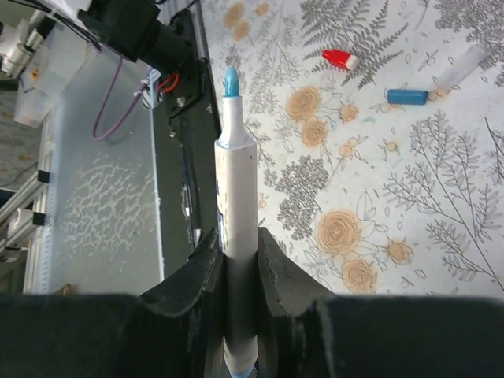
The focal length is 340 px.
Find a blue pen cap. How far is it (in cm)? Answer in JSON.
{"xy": [398, 96], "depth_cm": 29.4}
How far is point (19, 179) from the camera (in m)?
2.058
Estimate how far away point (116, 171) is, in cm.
58.5
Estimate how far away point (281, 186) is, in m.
0.357
